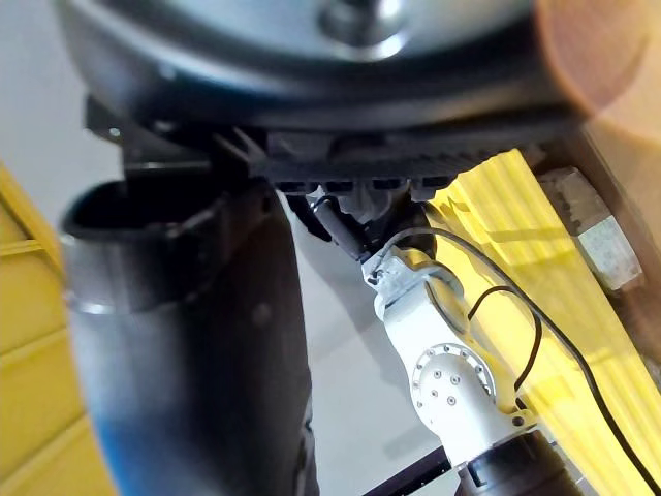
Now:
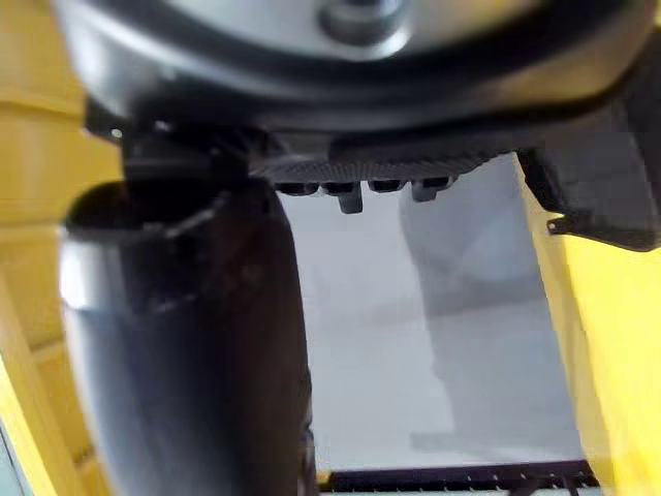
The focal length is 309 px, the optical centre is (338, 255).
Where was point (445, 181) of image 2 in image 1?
on the gripper
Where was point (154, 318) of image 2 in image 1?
on the gripper
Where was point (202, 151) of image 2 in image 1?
on the gripper
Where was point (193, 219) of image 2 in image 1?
on the gripper
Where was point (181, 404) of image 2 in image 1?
on the gripper
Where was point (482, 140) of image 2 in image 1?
on the gripper
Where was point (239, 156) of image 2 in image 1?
on the gripper
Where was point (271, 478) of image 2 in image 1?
on the gripper
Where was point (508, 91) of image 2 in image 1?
on the gripper
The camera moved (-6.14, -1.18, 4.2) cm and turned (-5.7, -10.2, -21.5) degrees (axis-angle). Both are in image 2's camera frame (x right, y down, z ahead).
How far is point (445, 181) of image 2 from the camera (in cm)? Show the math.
Same point in image 1: it moves with the camera, so can't triangulate
Estimated depth ≈ 9.8 cm
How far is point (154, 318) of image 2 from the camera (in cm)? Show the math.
Same point in image 1: it moves with the camera, so can't triangulate
Estimated depth ≈ 4.9 cm
